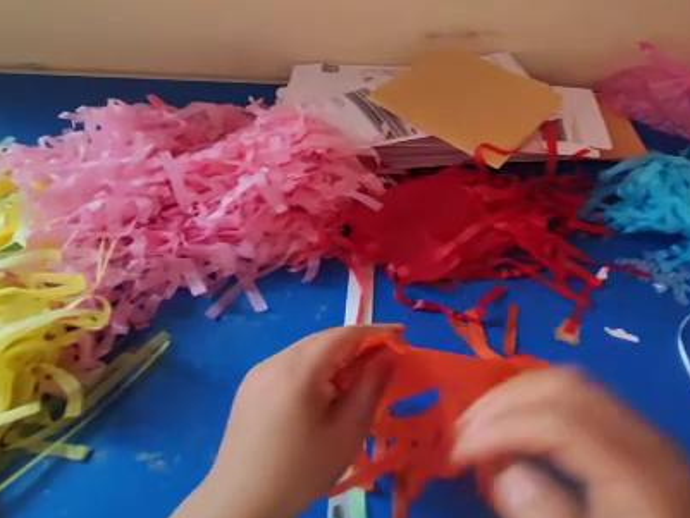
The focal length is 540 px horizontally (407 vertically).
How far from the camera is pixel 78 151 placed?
53.2 cm

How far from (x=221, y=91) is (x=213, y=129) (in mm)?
225

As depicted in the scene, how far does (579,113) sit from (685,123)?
0.462 ft

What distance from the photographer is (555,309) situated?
502mm

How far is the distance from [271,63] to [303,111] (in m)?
0.239

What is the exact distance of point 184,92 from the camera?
78.9 centimetres

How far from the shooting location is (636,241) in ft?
1.731

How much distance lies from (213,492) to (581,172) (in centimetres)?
46.0

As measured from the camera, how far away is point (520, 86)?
57.7 centimetres

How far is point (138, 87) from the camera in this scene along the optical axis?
0.782 meters

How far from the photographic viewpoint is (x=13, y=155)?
1.854 feet

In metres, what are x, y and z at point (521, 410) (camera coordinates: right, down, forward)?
(0.070, 0.075, 0.238)

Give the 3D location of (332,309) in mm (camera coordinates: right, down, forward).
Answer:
(-8, 53, 529)

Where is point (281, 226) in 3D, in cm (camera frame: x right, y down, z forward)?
(-5.8, -4.1, 53.0)

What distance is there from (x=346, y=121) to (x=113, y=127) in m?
0.216

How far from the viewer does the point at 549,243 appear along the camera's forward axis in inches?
20.04

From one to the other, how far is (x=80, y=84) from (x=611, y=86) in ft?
2.435

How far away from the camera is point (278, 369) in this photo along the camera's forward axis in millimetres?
330
